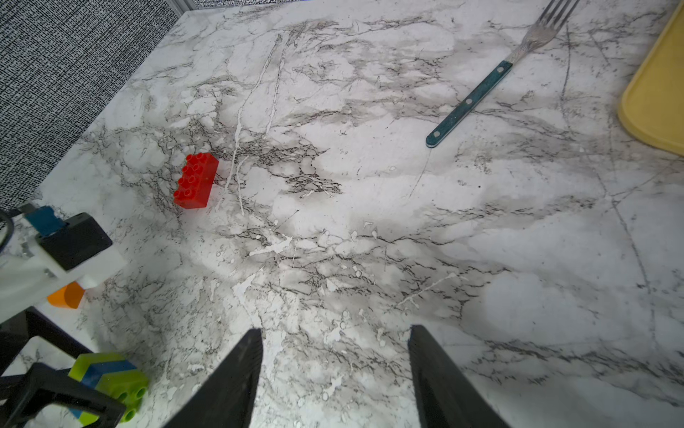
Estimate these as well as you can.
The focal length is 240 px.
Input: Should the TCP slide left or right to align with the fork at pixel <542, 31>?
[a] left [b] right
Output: b
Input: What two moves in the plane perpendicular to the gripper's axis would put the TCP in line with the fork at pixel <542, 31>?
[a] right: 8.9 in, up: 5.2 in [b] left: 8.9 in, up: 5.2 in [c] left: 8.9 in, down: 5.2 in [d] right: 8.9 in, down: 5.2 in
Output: a
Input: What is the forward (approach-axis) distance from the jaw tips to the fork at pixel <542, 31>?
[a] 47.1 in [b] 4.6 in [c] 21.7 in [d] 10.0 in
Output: d
